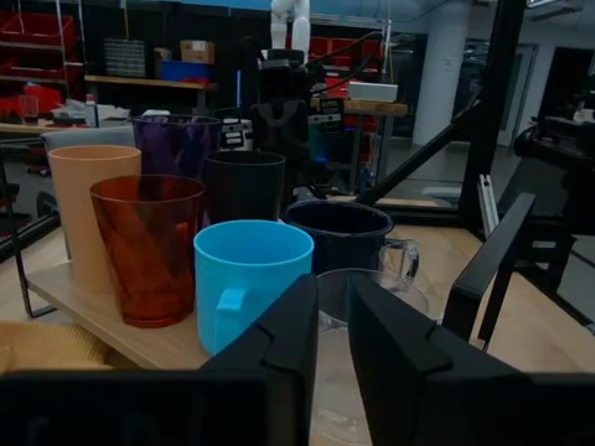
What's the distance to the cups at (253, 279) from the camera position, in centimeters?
25.4cm
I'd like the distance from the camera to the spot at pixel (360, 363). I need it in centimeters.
9.2cm
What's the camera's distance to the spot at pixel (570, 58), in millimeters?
5201mm
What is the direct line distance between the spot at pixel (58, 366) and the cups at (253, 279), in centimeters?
21.3cm
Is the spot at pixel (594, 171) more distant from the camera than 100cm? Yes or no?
no
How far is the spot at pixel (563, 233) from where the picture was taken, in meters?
0.792m
